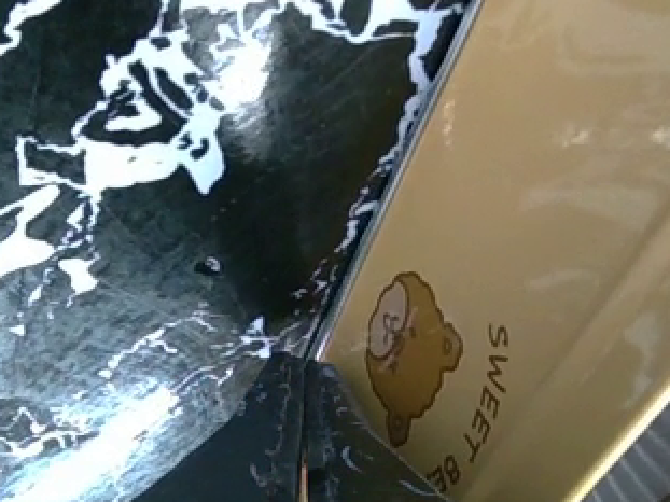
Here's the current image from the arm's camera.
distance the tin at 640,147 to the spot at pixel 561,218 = 1.3 centimeters
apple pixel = Not in view
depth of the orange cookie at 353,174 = Not found
